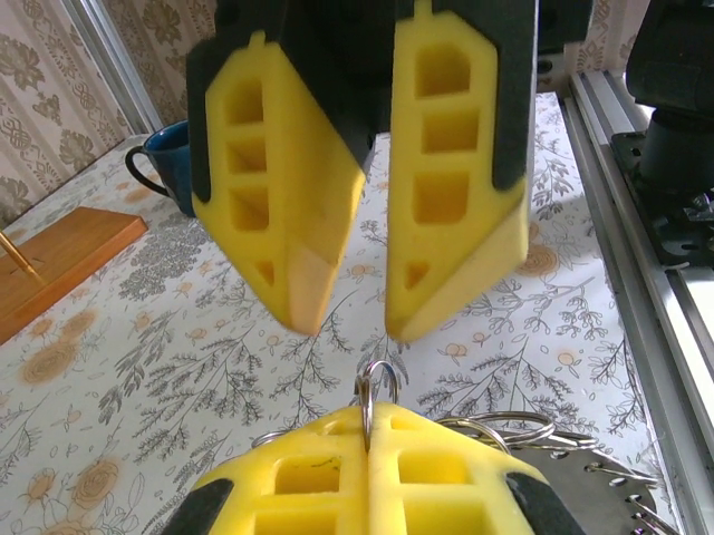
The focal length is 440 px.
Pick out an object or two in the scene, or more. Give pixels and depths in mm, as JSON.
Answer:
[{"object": "blue mug", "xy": [169, 167], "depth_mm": 449}, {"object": "aluminium rail", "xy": [637, 225], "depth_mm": 344}]

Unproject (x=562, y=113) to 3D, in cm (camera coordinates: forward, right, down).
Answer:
(53.7, 25.1, -19.3)

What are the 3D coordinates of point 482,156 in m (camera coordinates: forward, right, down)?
(0.079, 0.022, -0.020)

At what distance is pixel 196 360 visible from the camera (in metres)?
0.326

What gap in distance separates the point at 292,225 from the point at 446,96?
41 millimetres

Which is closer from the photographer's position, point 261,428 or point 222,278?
point 261,428

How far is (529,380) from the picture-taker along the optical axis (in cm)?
26.2

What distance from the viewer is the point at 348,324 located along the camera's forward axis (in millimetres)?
325

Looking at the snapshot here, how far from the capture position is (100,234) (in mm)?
471

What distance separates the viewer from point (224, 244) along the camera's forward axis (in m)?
0.099

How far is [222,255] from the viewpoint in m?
0.426

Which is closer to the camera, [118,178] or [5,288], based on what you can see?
[5,288]

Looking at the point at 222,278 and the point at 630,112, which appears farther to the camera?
the point at 630,112

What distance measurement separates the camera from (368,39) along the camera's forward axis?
0.114 metres

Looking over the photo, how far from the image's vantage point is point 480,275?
0.087 metres

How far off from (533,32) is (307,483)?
88 mm

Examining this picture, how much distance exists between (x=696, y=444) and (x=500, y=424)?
0.312 ft

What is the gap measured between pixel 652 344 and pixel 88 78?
852 mm
